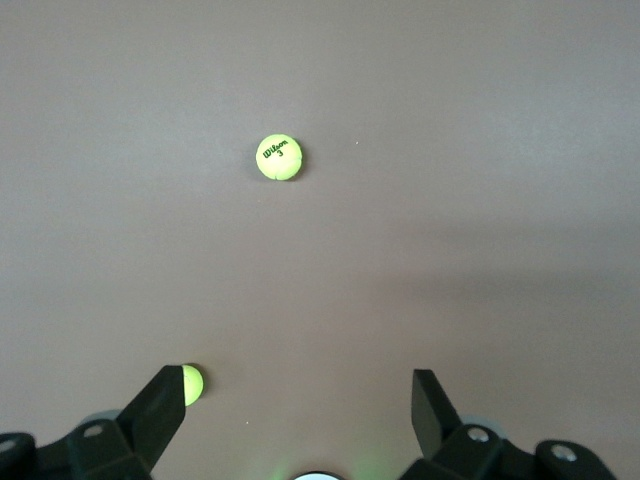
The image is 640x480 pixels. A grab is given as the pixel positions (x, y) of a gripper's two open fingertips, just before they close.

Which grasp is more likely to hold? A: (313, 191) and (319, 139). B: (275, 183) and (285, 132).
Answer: B

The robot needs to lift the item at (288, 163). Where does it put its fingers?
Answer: [[271, 184], [289, 130]]

